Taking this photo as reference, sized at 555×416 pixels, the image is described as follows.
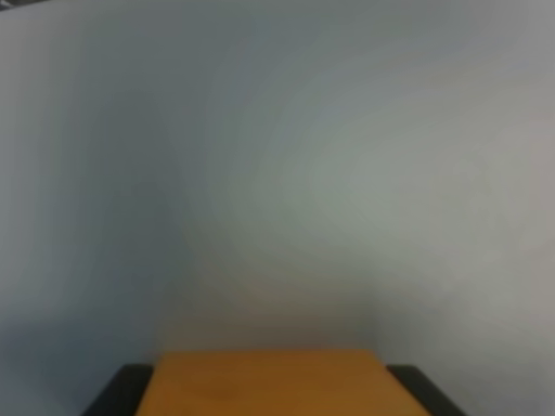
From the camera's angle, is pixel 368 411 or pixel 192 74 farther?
pixel 192 74

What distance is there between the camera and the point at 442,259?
13.0 cm

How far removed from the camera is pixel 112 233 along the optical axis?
118mm

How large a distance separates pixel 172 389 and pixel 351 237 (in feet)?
0.149

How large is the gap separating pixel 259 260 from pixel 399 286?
28mm

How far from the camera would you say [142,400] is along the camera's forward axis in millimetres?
101

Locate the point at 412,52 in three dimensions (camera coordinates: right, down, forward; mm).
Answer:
(25, -29, 125)

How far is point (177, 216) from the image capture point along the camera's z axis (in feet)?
0.393

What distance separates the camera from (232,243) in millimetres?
122

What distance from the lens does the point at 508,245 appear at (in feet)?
0.435

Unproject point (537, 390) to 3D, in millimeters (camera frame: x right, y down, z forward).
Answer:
(53, 38, 137)

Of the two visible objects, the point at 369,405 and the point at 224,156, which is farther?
the point at 224,156

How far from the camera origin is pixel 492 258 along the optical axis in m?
0.132

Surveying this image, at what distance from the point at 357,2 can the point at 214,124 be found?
34 millimetres

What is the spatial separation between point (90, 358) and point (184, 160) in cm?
4.0

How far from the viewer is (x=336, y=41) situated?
4.81 inches

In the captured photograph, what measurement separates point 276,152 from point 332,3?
0.028m

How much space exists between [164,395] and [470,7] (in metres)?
0.089

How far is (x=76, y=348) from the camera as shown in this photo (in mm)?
119

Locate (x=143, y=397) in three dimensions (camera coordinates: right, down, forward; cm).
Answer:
(-2.1, 3.0, 10.3)

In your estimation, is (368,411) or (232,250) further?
(232,250)
